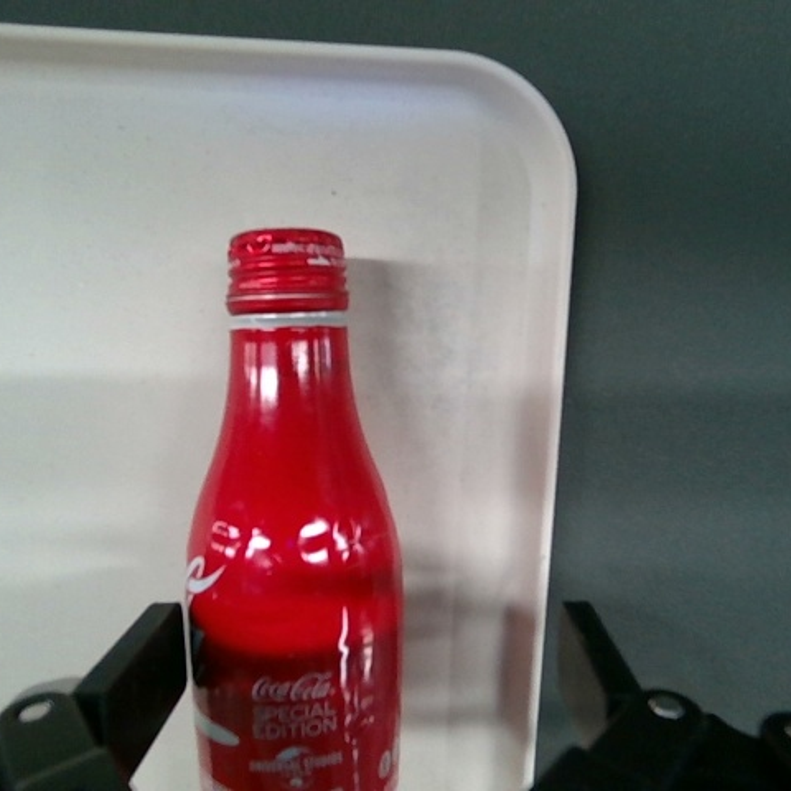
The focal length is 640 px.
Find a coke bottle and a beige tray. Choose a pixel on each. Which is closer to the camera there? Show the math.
Coke bottle: at (297, 544), depth: about 13.6 cm
Beige tray: at (18, 248), depth: about 18.1 cm
Depths: 13.6 < 18.1
Closer: coke bottle
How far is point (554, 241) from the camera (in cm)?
18.4
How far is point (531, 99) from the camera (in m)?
0.179
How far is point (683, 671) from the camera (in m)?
0.197
